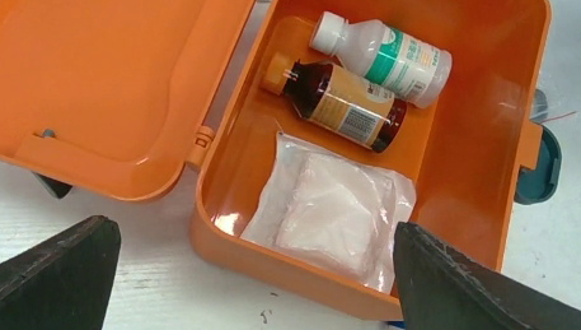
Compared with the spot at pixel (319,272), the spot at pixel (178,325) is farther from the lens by 8.2 centimeters.
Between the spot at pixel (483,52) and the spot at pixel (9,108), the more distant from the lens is the spot at pixel (483,52).
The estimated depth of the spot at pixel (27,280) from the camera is 9.7 centimeters.
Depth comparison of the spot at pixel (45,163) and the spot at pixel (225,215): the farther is the spot at pixel (225,215).
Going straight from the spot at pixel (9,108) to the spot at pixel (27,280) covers 22.2 centimeters.
